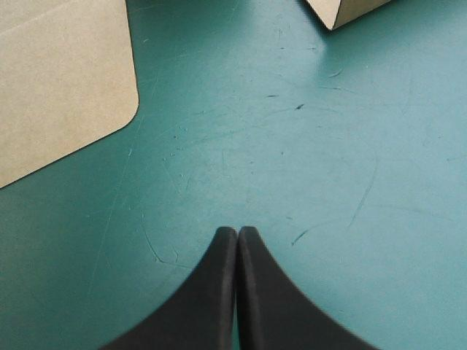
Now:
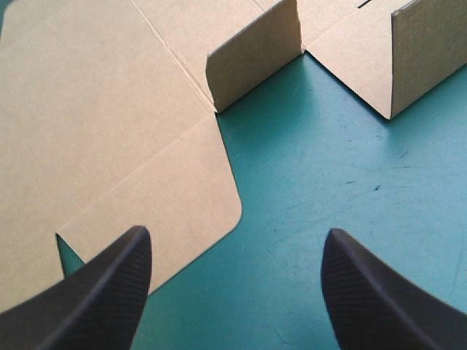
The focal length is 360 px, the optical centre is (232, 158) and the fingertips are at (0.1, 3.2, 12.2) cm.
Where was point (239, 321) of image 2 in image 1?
[110, 232]
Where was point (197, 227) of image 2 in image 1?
[75, 119]
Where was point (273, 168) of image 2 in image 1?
[187, 65]
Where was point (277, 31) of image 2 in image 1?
out of view
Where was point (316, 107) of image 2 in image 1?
[252, 1]
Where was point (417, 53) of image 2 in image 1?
out of view
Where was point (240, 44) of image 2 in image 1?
out of view
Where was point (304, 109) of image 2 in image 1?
[238, 1]
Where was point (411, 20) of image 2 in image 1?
out of view
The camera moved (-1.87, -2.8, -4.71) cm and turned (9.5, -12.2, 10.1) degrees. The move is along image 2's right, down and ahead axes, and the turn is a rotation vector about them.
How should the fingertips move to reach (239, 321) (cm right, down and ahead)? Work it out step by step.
Same point in image 1: (110, 232)
Lens distortion: small
Corrected for the turn = (110, 232) rotated by (-9.5, 12.2, -10.1) degrees = (207, 306)
Disparity in x = 207 − 239 = -32 px
Pixels from centre = 207 − 232 = -25 px
Depth = (focal length × move right − pixels from centre × move ahead) / disparity = (360 × (-1.87) − (-25) × (-4.71)) / (-32) = (-673.2 − 117.75) / (-32) = -790.95 / (-32) = 24.7 cm
Right of the camera = (x − centre x) × depth / focal length = (239 − 232) × 24.7 / 360 = 0.5 cm
Down from the camera = (y − centre y) × depth / focal length = (321 − 158) × 24.7 / 360 = 11.2 cm
From the fingertips = (right, down, depth) − fingertips = (0.5, 11.2, 24.7) − (0.1, 3.2, 12.2) = (0.4, 8.0, 12.5) cm
Would the fingertips close on that exact spot? no
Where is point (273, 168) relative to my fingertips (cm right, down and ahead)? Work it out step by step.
Same point in image 1: (187, 65)
Lens distortion: small
Corrected for the turn = (187, 65) rotated by (-9.5, 12.2, -10.1) degrees = (254, 129)
Disparity in y = 129 − 168 = -39 px
Pixels from centre = 129 − 158 = -29 px
Depth = (focal length × move down − pixels from centre × move ahead) / disparity = (360 × (-2.8) − (-29) × (-4.71)) / (-39) = (-1008 − 136.59) / (-39) = -1144.59 / (-39) = 29.3 cm
Right of the camera = (x − centre x) × depth / focal length = (273 − 232) × 29.3 / 360 = 3.3 cm
Down from the camera = (y − centre y) × depth / focal length = (168 − 158) × 29.3 / 360 = 0.8 cm
From the fingertips = (right, down, depth) − fingertips = (3.3, 0.8, 29.3) − (0.1, 3.2, 12.2) = (3.2, -2.4, 17.1) cm
Would the fingertips close on that exact spot? no
